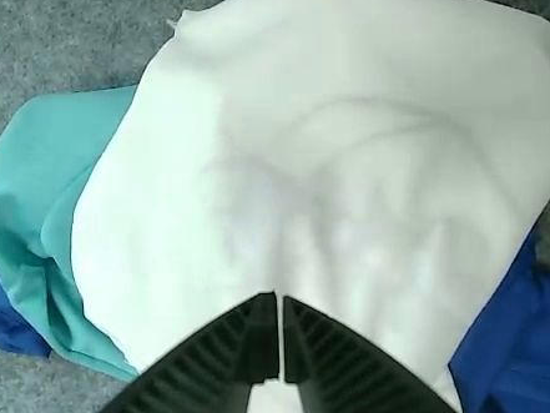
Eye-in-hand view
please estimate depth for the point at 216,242 Its depth is about 7.8 inches.
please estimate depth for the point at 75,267 Its depth is about 9.1 inches.
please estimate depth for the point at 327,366 Its depth is about 4.2 inches.
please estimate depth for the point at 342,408 Its depth is about 3.7 inches.
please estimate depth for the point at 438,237 Its depth is about 8.3 inches.
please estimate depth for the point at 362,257 Its depth is about 8.3 inches.
